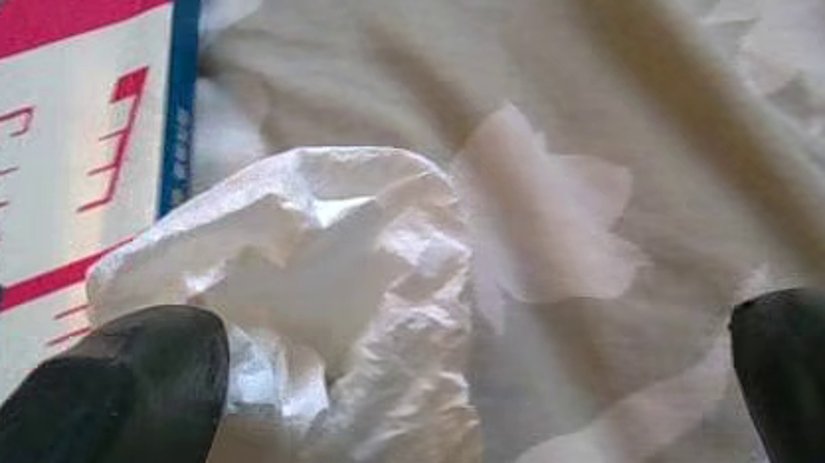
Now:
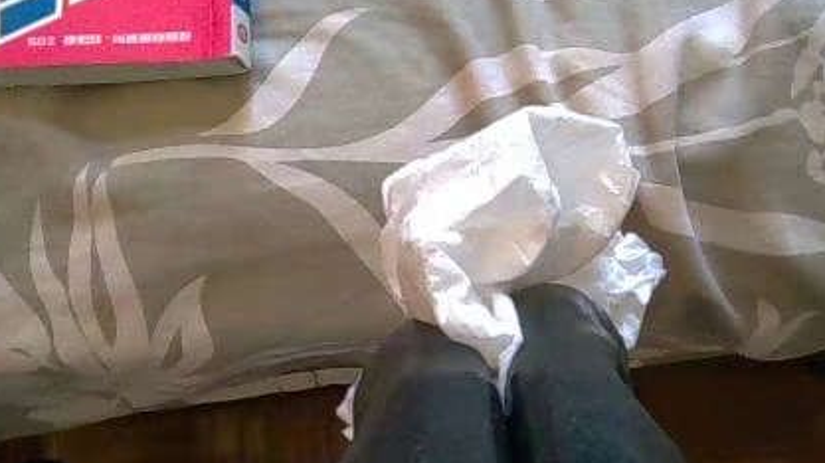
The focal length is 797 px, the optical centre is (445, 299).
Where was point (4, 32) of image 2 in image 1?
out of view
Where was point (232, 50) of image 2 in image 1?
out of view
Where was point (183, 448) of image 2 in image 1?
out of view
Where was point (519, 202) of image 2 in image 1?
moved
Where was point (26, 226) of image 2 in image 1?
out of view
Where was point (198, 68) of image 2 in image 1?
out of view
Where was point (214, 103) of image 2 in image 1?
out of view
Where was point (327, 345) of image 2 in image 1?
out of view
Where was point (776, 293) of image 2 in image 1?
out of view
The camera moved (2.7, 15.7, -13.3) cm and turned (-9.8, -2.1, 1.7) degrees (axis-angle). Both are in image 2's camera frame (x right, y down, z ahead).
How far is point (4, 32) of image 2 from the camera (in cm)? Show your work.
Same point in image 1: out of view, so can't triangulate
Depth by eye ≈ 24.7 cm
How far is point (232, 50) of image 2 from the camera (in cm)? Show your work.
Same point in image 1: out of view, so can't triangulate
Depth by eye ≈ 24.7 cm
